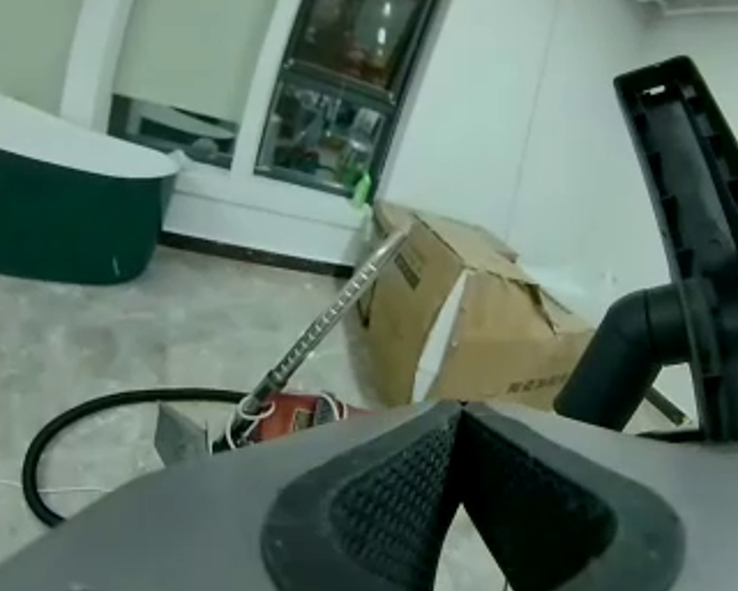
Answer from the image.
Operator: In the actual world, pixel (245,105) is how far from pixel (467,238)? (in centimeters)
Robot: About 128.4cm.
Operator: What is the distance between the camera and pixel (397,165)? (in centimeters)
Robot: About 183.8cm.
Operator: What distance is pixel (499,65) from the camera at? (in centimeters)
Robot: About 161.4cm.
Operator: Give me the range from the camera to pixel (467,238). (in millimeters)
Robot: About 1222mm.
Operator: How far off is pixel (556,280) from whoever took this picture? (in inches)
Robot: About 74.0in.
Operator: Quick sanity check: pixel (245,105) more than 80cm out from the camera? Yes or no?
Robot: Yes.
